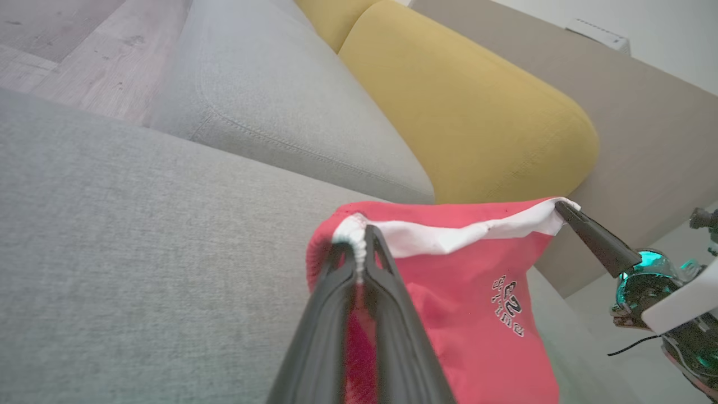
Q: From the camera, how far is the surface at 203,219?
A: In camera coordinates, the surface at 203,219 has a depth of 0.174 m.
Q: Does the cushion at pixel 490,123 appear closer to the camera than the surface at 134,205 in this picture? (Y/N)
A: N
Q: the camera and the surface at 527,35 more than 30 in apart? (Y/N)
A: Y
